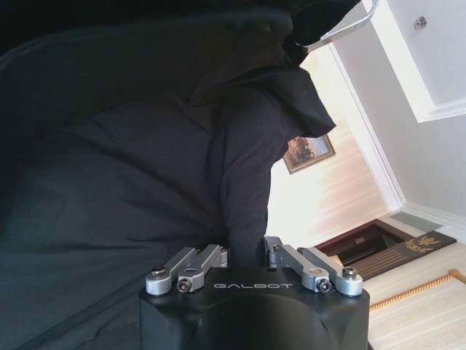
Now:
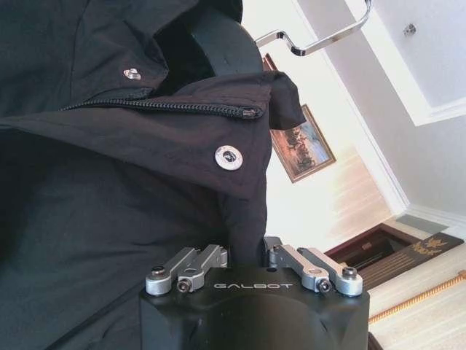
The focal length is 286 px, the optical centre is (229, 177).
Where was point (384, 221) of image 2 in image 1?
[379, 217]
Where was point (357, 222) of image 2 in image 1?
[352, 216]
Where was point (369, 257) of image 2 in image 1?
[361, 251]
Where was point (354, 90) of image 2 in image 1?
[358, 83]
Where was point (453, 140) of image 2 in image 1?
[454, 139]
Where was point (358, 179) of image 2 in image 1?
[356, 173]
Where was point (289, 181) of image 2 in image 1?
[287, 171]
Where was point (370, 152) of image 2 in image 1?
[370, 147]
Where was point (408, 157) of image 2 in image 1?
[407, 154]
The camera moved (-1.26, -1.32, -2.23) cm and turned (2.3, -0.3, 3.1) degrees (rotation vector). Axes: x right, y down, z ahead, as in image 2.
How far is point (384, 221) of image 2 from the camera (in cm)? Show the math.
Match in image 1: (379, 217)
Lens distortion: small
Corrected for the turn = (379, 217) rotated by (-2.3, 0.3, -3.1) degrees = (384, 221)
Shift in x = 384 − 384 = 0 px, too small to triangulate
Estimated depth ≈ 354.8 cm
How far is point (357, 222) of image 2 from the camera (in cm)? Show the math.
Match in image 1: (352, 216)
Lens distortion: small
Corrected for the turn = (352, 216) rotated by (-2.3, 0.3, -3.1) degrees = (357, 221)
Shift in y = 221 − 222 = -1 px, too small to triangulate
Estimated depth ≈ 360.5 cm
